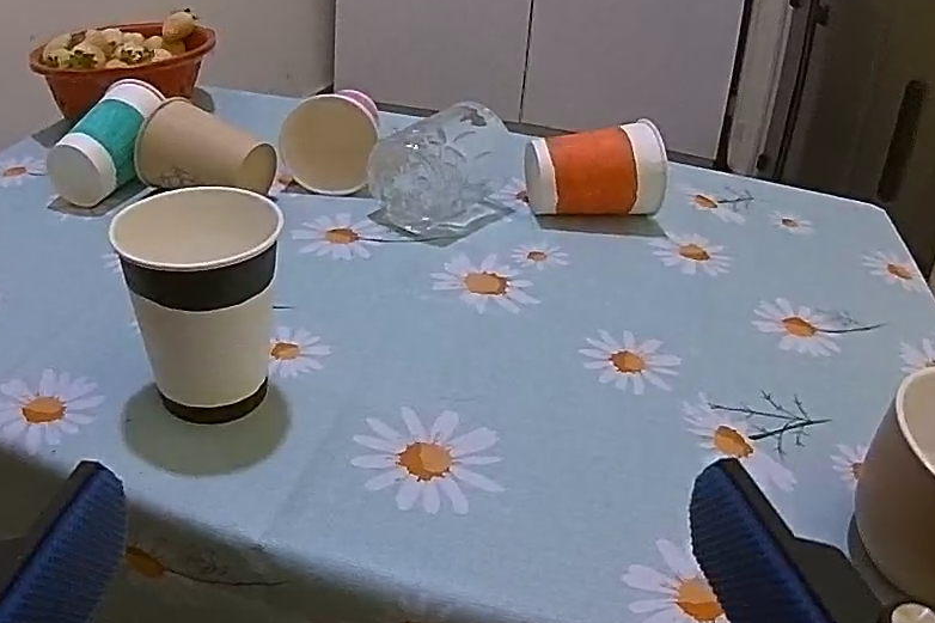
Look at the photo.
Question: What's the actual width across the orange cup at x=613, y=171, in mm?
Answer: Approximately 59 mm.

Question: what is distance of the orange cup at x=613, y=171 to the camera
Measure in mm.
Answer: Approximately 492 mm.

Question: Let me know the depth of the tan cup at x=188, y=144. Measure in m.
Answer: Approximately 0.491 m.

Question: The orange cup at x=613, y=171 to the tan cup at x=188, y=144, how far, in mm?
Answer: Approximately 296 mm.

